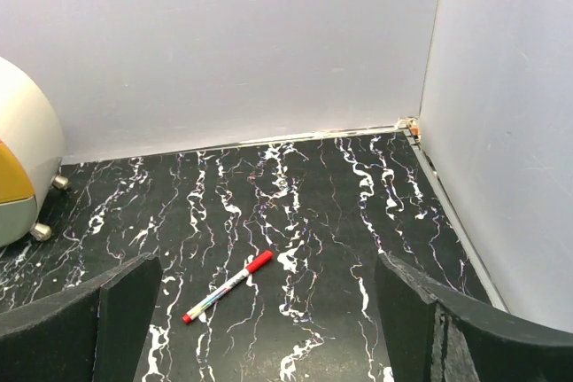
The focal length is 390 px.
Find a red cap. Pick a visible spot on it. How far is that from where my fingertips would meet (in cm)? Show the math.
Where the fingertips would meet: at (264, 262), depth ~ 14.9 cm
Red cap: at (264, 257), depth ~ 51.7 cm
Forward = object depth - fingertip depth = 51.7 - 14.9 = 36.8 cm
Right of the fingertips ~ -2.0 cm
Down from the fingertips ~ 3.7 cm
Distance = sqrt(forward**2 + right**2 + down**2) = sqrt(36.8**2 + (-2.0)**2 + 3.7**2) = 37.0 cm
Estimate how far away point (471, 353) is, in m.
0.07
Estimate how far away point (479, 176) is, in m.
0.51
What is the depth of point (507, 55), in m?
0.43
